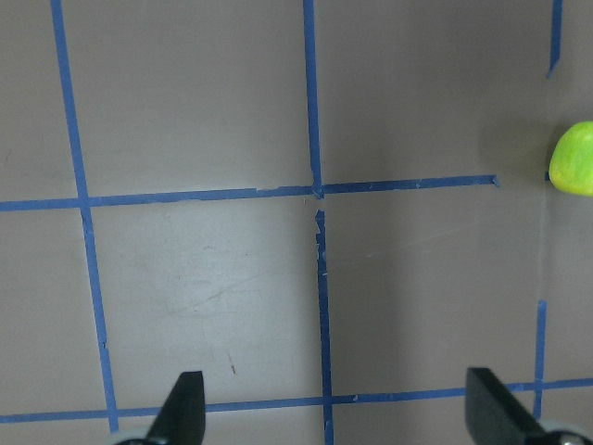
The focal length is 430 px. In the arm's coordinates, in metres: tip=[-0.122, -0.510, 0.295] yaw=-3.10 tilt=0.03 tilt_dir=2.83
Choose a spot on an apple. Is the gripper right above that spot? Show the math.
Apple: pixel (571, 164)
Where the gripper would land: (304, 244)
Gap right in the picture ≈ 0.250 m
Gap up in the picture ≈ 0.078 m
Picture right, in the arm's axes = (cos(yaw), sin(yaw)) = (cos(-3.10), sin(-3.10)) = (-0.999, -0.042)
Picture up, in the arm's axes = (-sin(yaw), cos(yaw)) = (0.042, -0.999)
Move = gap right * picture right + gap up * picture up = 0.250 * (-0.999, -0.042) + 0.078 * (0.042, -0.999) = (-0.246, -0.088) m
Goal = tip + move = (-0.122, -0.510) + (-0.246, -0.088) = (-0.368, -0.598) m
Distance to move = sqrt((-0.246)^2 + (-0.088)^2) = 0.261 m
Lined up (within 0.02 m)? 0.261 >= 0.02, so no
